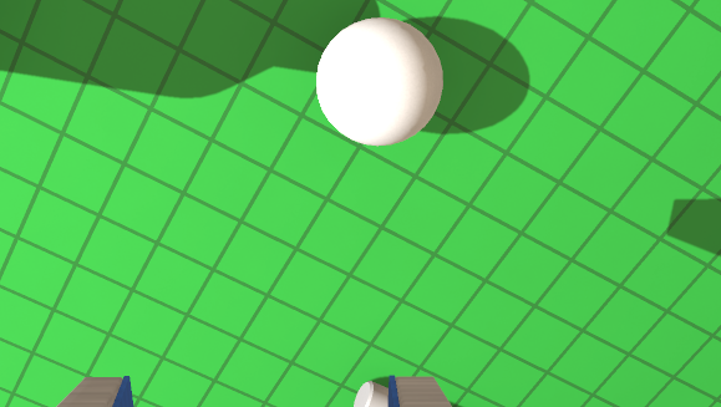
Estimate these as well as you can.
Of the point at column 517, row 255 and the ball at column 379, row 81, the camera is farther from the point at column 517, row 255.
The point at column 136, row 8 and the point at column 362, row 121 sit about 3 inches from each other.
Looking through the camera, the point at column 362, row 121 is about 8 inches away.
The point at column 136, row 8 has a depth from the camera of 9 inches.
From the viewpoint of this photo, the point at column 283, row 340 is 11 inches away.
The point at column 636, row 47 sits 10 inches from the camera.
